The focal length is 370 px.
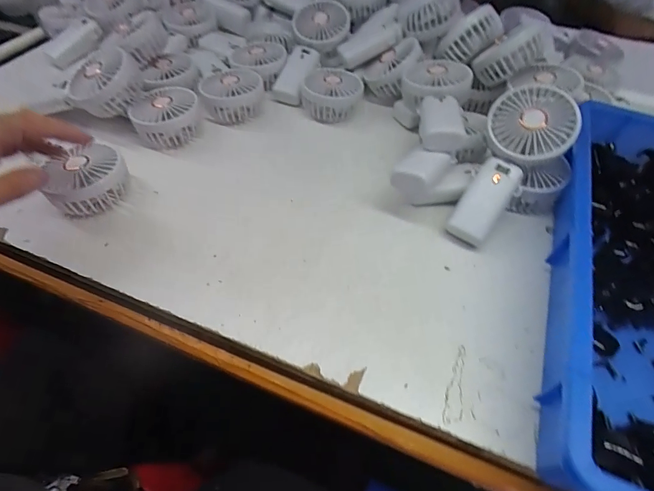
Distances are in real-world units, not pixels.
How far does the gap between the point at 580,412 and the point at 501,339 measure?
114mm

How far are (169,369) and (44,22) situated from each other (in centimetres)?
62.9

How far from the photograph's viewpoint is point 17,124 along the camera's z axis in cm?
29.8

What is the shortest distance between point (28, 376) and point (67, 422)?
0.08 meters

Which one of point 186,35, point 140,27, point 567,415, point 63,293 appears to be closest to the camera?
point 567,415

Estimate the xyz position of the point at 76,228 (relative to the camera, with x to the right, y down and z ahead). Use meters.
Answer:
(-0.276, -0.019, 0.408)

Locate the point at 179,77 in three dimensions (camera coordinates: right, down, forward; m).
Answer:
(-0.209, -0.238, 0.526)

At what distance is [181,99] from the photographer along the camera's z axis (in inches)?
19.57

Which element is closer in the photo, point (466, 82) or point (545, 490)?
point (545, 490)

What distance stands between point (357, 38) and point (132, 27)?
1.068 feet

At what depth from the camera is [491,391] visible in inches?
12.30

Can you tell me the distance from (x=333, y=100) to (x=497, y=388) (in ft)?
1.32

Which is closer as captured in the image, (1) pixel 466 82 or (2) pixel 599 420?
(2) pixel 599 420

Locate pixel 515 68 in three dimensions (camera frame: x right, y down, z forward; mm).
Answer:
(249, -234, 490)

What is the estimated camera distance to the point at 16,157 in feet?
1.17

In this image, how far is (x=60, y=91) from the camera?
489 mm

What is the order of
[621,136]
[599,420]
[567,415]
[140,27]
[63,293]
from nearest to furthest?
[567,415] < [599,420] < [63,293] < [621,136] < [140,27]

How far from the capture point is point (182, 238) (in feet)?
1.35

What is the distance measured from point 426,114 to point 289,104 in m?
0.22

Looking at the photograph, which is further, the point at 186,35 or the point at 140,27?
the point at 186,35

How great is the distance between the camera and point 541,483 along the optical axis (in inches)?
11.33

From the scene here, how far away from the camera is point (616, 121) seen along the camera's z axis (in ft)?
1.42

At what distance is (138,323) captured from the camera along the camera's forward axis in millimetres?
370
